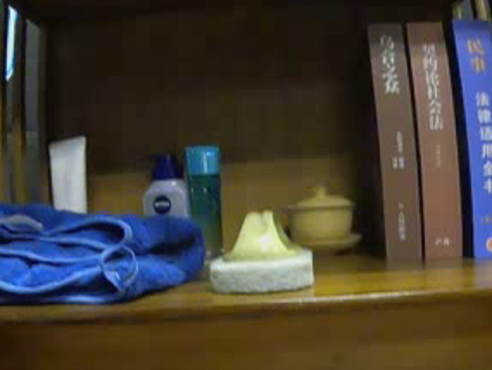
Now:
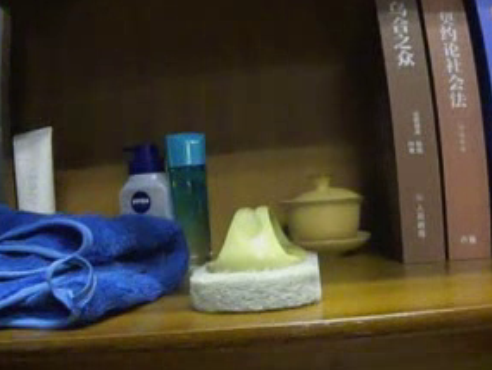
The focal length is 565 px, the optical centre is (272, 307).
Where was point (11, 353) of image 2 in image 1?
[67, 322]
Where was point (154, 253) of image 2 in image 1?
[177, 247]
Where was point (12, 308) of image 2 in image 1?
[68, 287]
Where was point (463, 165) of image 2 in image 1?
[439, 178]
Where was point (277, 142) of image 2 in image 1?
[280, 153]
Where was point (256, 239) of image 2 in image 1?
[262, 237]
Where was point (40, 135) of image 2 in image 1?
[75, 144]
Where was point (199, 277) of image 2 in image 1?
[216, 266]
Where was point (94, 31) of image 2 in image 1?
[121, 51]
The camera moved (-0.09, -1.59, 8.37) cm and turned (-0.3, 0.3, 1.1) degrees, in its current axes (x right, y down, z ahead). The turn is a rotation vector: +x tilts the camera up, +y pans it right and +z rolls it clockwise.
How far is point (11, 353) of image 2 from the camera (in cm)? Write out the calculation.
Same point in image 1: (67, 322)
Lens distortion: too large to triangulate
Depth ≈ 26.3 cm
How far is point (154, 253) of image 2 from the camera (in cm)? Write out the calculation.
Same point in image 1: (177, 247)
Lens distortion: too large to triangulate
Depth ≈ 39.7 cm
